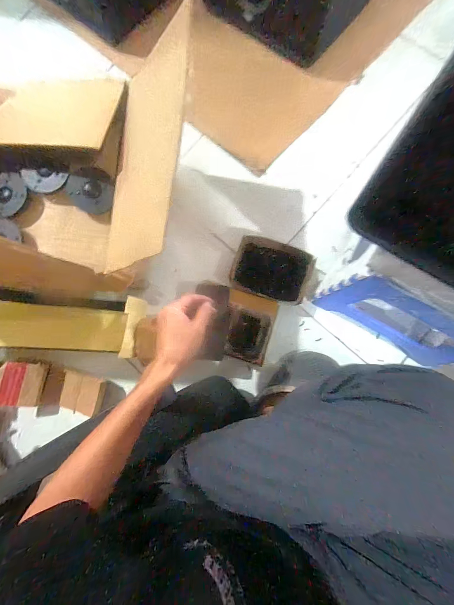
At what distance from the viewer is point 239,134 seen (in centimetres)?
93.4

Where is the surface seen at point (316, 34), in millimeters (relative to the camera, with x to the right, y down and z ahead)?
(254, -761, 736)

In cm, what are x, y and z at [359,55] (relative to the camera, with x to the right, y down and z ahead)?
(38.4, -71.5, 75.1)

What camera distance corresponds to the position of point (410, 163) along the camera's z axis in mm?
313

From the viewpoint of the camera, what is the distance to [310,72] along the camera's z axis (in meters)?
0.79

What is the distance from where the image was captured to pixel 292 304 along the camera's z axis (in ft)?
2.12

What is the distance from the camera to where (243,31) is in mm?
754

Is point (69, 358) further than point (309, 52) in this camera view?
No

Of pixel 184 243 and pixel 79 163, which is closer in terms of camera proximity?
pixel 79 163

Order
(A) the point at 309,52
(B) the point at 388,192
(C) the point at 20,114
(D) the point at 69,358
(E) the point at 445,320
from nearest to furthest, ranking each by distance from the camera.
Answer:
(B) the point at 388,192
(E) the point at 445,320
(C) the point at 20,114
(D) the point at 69,358
(A) the point at 309,52

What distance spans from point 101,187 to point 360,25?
2.772 ft

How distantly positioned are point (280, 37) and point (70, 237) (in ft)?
2.70

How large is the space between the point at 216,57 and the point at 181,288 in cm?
72.7

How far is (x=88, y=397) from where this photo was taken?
694 mm

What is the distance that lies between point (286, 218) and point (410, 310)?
1.254ft

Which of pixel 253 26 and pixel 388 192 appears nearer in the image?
pixel 388 192

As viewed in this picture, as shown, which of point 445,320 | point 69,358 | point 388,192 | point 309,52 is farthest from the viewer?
point 309,52

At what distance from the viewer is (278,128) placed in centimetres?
91.0

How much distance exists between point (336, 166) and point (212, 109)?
1.636ft

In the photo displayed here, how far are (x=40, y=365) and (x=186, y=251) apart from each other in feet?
1.54

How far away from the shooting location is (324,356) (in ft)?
2.01

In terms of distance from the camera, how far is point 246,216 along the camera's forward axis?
70.1 cm

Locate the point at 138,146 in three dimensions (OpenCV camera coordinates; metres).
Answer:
(-0.167, -0.296, 0.491)
